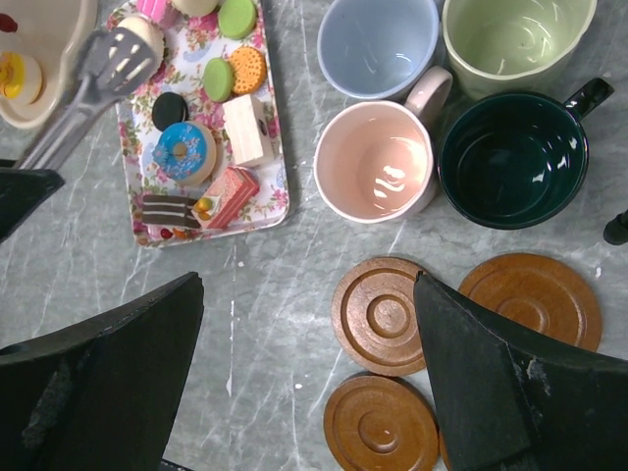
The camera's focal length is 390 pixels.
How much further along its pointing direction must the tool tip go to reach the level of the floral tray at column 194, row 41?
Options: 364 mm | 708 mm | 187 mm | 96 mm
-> 364 mm
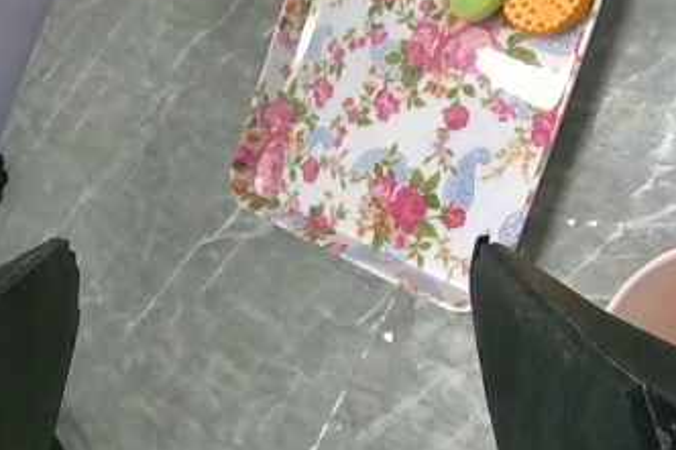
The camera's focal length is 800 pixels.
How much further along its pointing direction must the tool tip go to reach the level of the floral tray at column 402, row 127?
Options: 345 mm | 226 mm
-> 226 mm
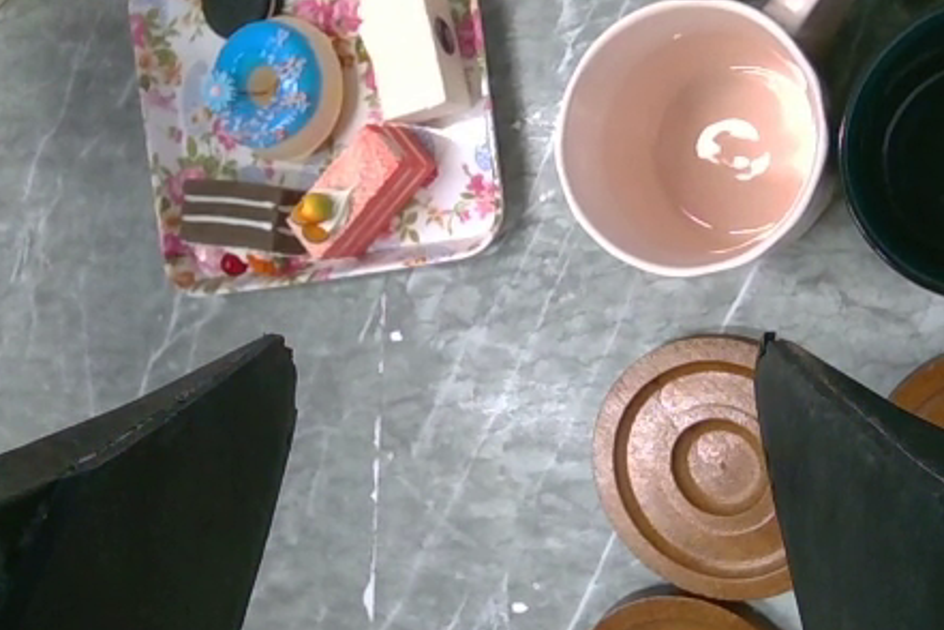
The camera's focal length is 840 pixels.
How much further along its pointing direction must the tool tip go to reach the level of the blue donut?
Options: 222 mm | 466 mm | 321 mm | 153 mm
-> 222 mm
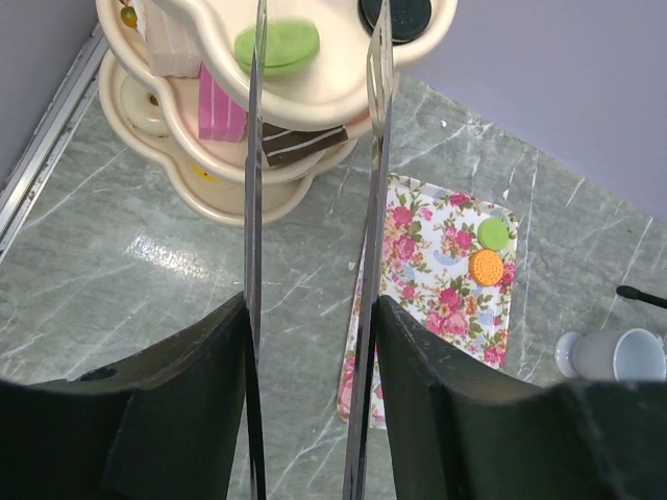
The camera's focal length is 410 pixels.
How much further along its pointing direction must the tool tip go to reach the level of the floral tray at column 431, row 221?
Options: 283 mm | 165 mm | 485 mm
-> 283 mm
